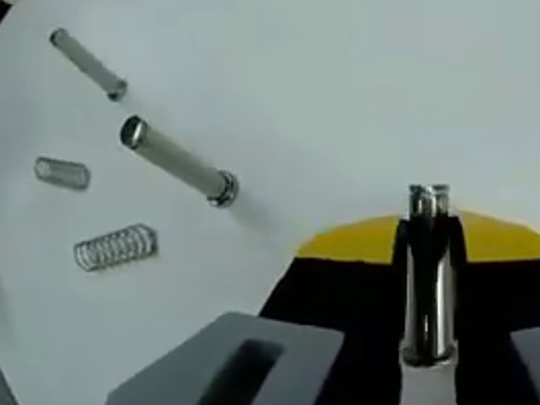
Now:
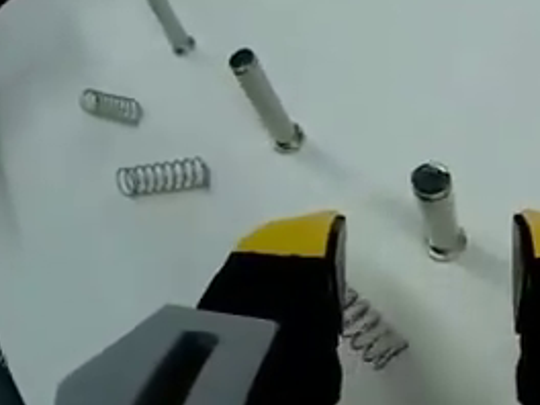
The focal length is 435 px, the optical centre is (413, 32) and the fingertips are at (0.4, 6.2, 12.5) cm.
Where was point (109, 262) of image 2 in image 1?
[88, 339]
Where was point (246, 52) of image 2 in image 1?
[136, 121]
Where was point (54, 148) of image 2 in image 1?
[25, 222]
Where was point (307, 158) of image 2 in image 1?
[243, 210]
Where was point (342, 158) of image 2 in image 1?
[276, 204]
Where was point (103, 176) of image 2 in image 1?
[65, 251]
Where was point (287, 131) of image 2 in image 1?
[217, 185]
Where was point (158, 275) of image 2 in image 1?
[127, 342]
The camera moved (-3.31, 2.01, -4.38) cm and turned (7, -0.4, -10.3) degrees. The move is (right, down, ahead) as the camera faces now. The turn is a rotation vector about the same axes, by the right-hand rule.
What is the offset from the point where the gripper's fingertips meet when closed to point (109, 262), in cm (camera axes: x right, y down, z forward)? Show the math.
In image 1: (88, 339)
Lens distortion: too large to triangulate
Depth by eye ≈ 15.2 cm
Right of the camera ≈ -15.0 cm
Down from the camera ≈ 11.4 cm
From the fingertips = (right, down, depth) - fingertips = (-15.0, 11.4, 15.2) - (0.4, 6.2, 12.5) = (-15.4, 5.2, 2.7) cm
Between the fingers? no
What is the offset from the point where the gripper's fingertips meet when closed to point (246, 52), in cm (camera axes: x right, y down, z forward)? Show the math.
In image 1: (136, 121)
Lens distortion: too large to triangulate
Depth by eye ≈ 16.6 cm
Right of the camera ≈ -6.7 cm
Down from the camera ≈ 0.8 cm
From the fingertips = (right, down, depth) - fingertips = (-6.7, 0.8, 16.6) - (0.4, 6.2, 12.5) = (-7.1, -5.4, 4.1) cm
Between the fingers? no
